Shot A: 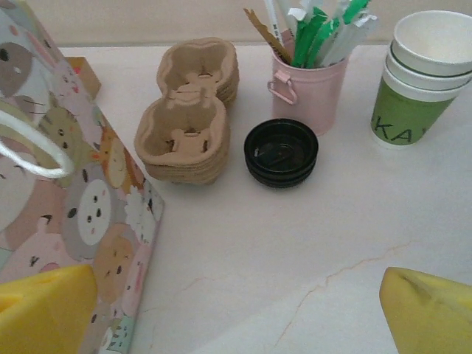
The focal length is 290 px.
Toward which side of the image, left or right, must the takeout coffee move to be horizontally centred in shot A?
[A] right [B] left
B
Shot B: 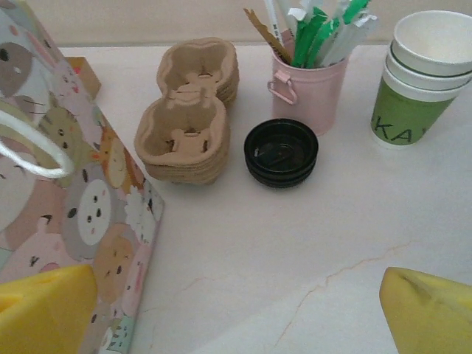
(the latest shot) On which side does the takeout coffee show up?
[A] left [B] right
B
